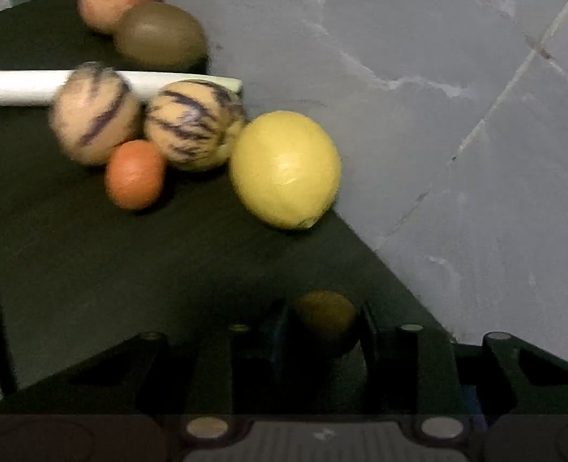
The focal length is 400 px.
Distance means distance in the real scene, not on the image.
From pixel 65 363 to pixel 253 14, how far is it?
20.7 cm

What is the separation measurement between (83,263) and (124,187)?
0.136 feet

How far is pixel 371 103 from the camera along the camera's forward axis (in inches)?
7.14

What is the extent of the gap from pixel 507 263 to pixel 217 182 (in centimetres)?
15.5

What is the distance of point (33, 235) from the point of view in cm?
17.3

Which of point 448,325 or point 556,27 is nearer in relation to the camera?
point 556,27

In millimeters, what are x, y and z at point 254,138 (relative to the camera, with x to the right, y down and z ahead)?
(-14, -43, 184)

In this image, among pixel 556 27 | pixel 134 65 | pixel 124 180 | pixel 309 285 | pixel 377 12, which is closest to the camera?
pixel 556 27

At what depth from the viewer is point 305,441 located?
5.6 centimetres

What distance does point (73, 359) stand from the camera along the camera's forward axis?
150 millimetres

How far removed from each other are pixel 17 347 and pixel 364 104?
19.8cm

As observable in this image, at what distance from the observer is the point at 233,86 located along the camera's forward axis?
0.238 meters

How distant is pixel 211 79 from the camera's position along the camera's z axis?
9.22 inches

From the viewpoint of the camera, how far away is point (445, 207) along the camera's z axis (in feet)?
0.582

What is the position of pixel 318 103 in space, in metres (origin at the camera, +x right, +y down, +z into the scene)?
(0.018, -0.068, 0.207)

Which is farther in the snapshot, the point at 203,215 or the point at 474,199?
the point at 203,215

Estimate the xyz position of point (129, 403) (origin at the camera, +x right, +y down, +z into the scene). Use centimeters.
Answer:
(-3.1, 3.3, 6.9)

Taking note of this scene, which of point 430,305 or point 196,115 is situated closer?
point 196,115

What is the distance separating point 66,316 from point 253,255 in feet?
0.317

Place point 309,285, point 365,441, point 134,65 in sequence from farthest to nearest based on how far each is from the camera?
point 134,65, point 309,285, point 365,441

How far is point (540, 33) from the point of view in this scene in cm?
10.8

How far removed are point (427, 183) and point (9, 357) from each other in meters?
0.208

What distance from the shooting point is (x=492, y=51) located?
0.412 ft
